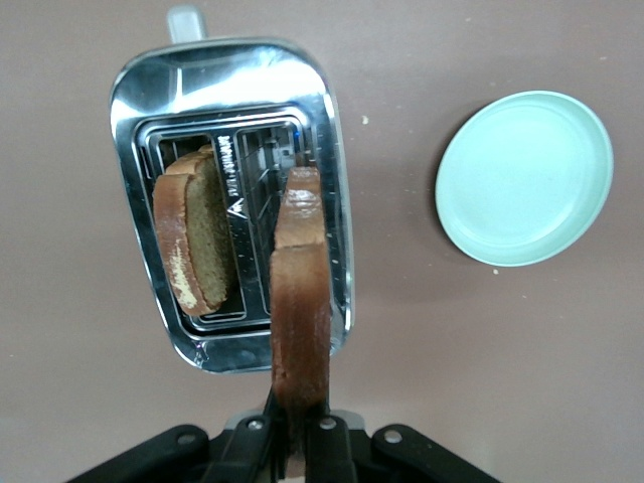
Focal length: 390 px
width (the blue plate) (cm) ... 19.7
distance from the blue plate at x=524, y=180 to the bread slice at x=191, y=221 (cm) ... 38.5
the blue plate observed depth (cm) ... 45.2
